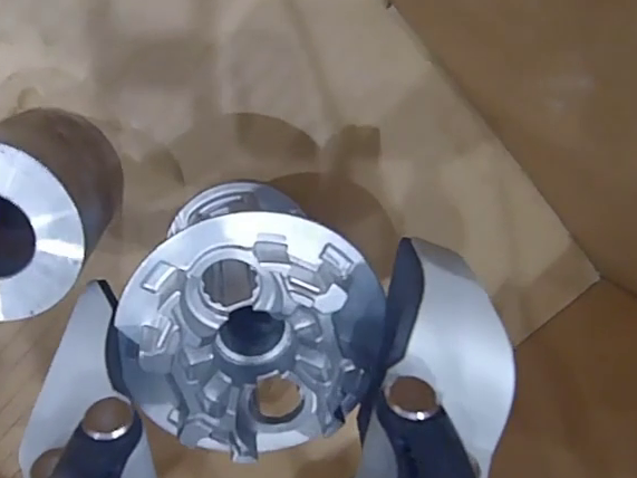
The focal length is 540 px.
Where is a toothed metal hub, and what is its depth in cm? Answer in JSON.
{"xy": [249, 325], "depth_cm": 11.3}
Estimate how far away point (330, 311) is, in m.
0.104
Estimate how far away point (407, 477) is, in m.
0.076
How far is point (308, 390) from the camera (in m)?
0.110
